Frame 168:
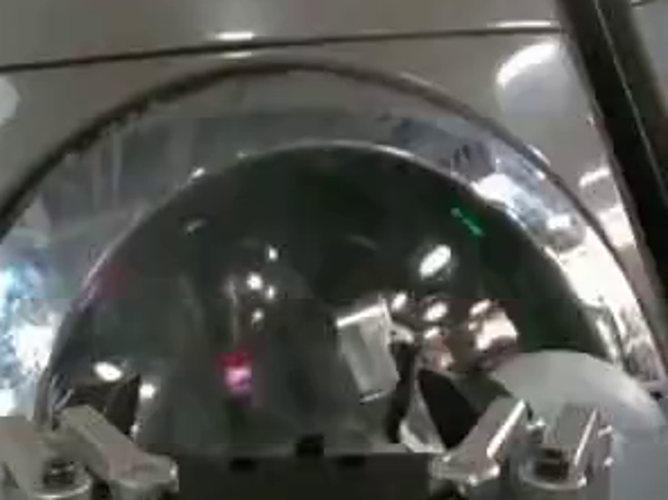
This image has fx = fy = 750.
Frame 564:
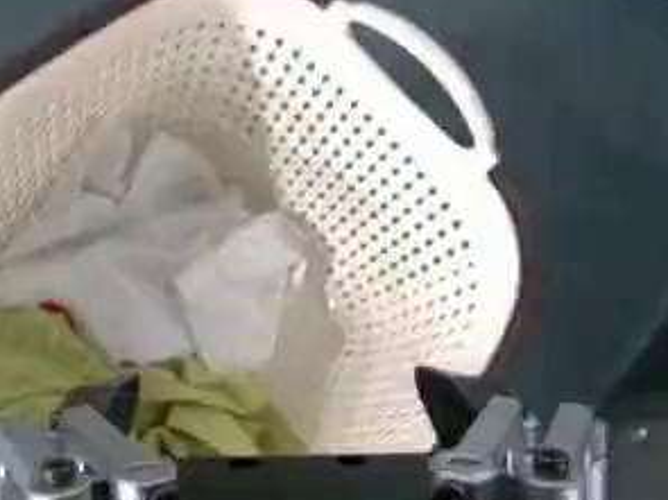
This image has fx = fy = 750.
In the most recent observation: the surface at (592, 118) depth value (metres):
0.829
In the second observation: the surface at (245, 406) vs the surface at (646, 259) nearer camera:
surface at (245, 406)
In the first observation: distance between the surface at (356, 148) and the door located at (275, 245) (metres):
0.038
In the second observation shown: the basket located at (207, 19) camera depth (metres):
0.479
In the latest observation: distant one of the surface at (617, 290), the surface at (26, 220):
surface at (617, 290)
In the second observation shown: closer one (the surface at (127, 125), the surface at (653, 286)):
surface at (127, 125)
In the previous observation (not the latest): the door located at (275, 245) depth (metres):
0.223
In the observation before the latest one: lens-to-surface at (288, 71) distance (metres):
0.211
